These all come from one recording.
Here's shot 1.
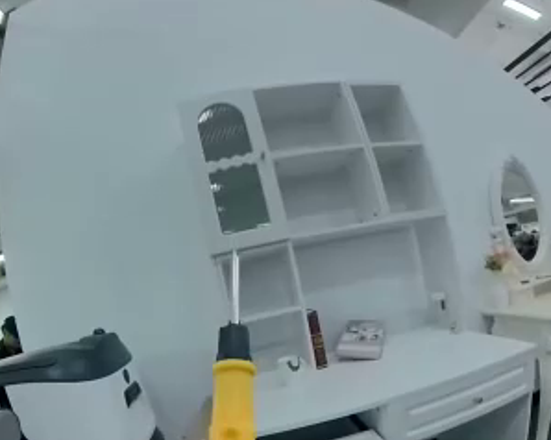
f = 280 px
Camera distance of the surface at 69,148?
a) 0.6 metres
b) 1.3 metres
b) 1.3 metres
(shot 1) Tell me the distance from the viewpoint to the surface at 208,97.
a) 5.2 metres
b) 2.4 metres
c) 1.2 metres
c) 1.2 metres
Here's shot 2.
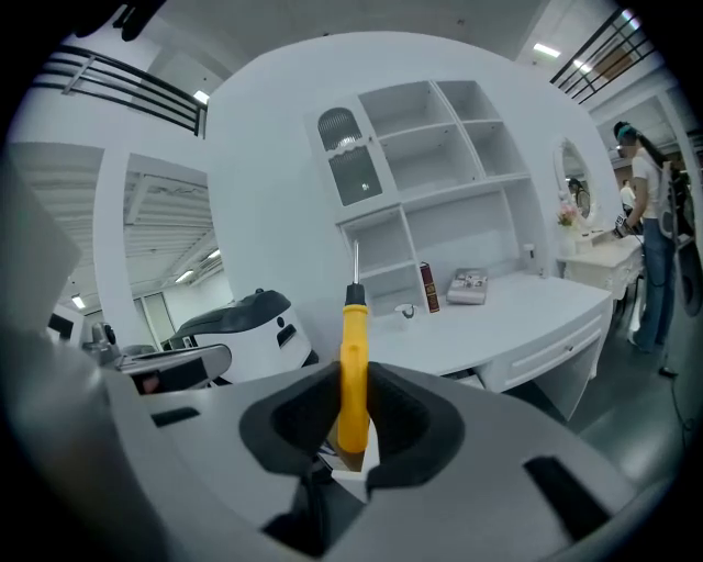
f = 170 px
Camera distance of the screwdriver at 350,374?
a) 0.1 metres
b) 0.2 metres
a) 0.1 metres
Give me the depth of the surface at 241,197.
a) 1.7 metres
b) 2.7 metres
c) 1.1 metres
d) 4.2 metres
c) 1.1 metres
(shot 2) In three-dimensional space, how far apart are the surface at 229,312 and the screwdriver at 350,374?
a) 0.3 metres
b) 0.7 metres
b) 0.7 metres
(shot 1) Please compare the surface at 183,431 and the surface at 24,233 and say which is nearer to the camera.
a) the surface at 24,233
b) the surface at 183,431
b) the surface at 183,431
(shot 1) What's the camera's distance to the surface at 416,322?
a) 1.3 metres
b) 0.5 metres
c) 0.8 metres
a) 1.3 metres
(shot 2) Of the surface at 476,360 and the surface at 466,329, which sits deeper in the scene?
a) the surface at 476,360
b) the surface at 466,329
b) the surface at 466,329
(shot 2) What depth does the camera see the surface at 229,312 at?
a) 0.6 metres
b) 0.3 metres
a) 0.6 metres
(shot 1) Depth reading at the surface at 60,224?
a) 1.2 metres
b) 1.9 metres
a) 1.2 metres
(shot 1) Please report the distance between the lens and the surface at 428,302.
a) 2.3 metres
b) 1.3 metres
b) 1.3 metres
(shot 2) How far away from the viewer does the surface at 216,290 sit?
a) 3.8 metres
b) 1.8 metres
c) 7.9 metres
a) 3.8 metres
